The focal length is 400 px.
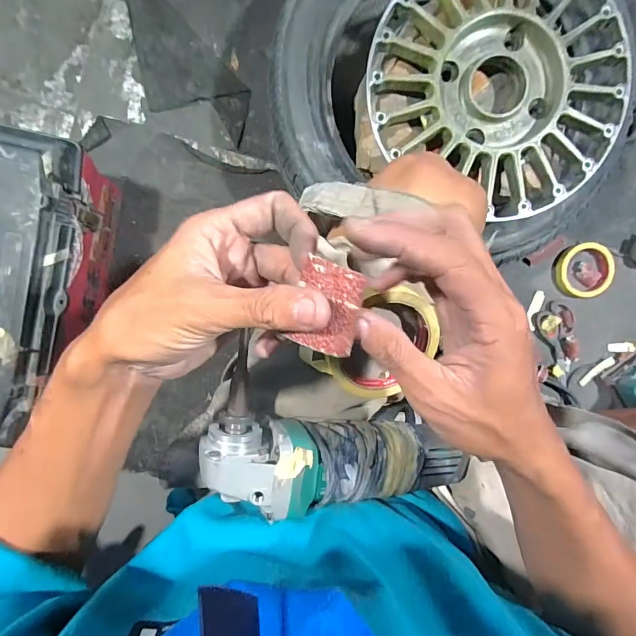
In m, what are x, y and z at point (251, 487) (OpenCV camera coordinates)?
(-0.052, 0.132, 0.302)

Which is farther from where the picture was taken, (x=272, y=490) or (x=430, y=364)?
(x=272, y=490)

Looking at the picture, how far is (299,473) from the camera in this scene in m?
0.307

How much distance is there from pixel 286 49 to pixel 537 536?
60.7 centimetres

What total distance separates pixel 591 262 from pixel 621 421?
432 mm

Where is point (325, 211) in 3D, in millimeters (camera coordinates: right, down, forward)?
(5, -83, 328)

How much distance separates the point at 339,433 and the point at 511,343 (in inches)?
7.51

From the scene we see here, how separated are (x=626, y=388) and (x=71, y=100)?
3.535ft

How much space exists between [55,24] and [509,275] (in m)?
0.883

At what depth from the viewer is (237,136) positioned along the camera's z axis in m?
0.717

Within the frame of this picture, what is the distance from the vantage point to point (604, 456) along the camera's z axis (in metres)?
0.377

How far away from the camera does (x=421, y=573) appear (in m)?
0.286

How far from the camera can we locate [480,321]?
0.636 ft

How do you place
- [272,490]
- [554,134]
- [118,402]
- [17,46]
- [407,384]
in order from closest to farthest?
[407,384]
[118,402]
[272,490]
[554,134]
[17,46]

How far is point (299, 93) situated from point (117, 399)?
47.9 cm

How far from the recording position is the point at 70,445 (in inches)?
9.34

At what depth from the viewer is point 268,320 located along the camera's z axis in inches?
7.42

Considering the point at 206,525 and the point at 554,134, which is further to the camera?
the point at 554,134

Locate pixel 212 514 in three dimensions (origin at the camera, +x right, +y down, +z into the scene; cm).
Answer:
(-9.0, 17.0, 33.5)

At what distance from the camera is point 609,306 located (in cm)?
76.0

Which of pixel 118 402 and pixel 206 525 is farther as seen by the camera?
pixel 206 525

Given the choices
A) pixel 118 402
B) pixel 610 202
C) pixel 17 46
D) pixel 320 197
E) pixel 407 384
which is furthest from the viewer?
pixel 610 202

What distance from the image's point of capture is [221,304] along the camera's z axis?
192 millimetres
